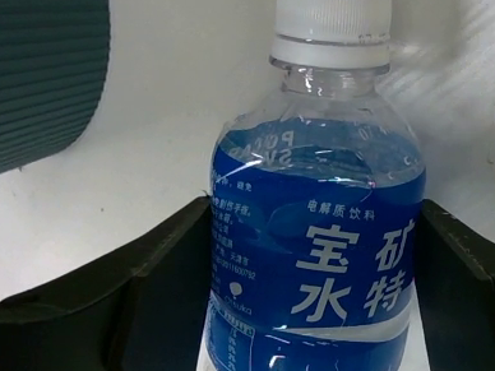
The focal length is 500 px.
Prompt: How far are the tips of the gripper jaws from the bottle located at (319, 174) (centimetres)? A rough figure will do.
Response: approximately 4 centimetres

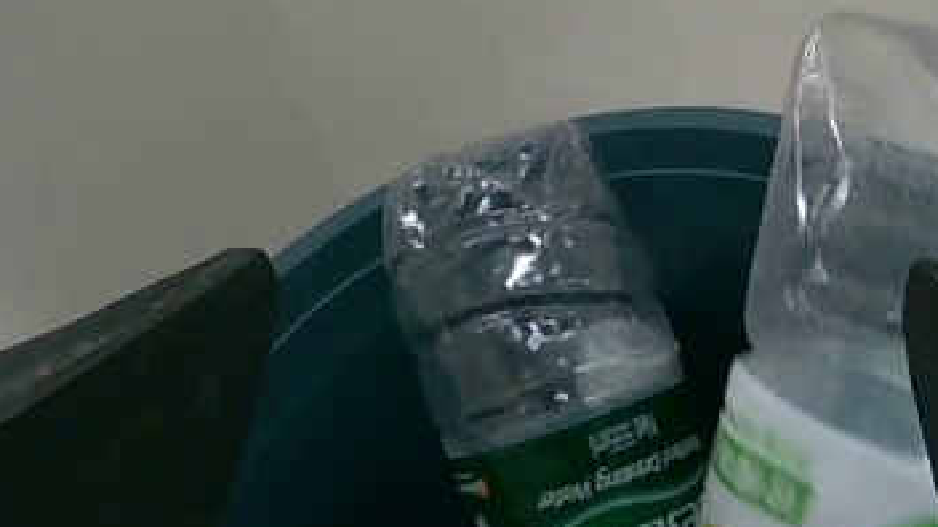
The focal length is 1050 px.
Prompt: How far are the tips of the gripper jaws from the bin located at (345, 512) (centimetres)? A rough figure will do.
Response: approximately 18 centimetres

